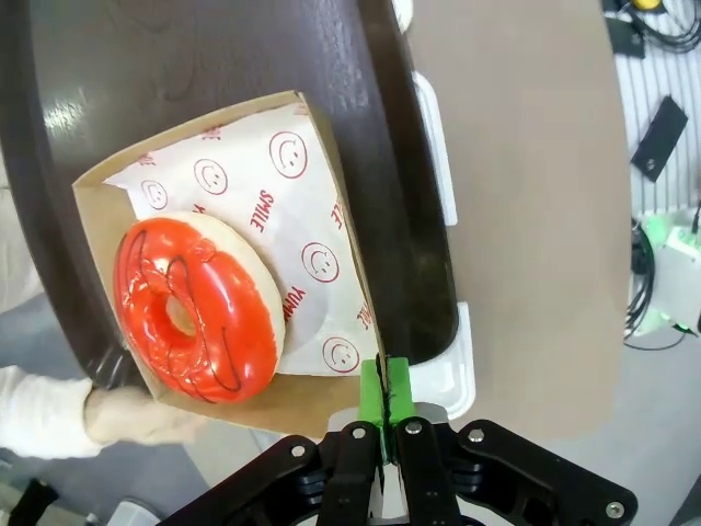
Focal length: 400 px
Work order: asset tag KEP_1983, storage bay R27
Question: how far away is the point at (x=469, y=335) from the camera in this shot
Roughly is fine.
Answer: 47 cm

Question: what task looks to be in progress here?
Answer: gripping or moving a boxed donut

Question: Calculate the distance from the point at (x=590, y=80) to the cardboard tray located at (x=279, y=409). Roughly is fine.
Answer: 47 cm

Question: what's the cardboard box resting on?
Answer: a dark brown tray

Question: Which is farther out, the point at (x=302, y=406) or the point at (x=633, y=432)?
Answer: The point at (x=633, y=432)

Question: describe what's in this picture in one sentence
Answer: A red-orange glazed donut sits in a paper-lined cardboard box on a dark tray, with a black gripper with green fingertips at the box's edge and someone's hand at the left.

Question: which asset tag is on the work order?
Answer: KEP_1983

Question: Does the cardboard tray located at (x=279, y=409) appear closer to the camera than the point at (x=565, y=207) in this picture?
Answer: Yep

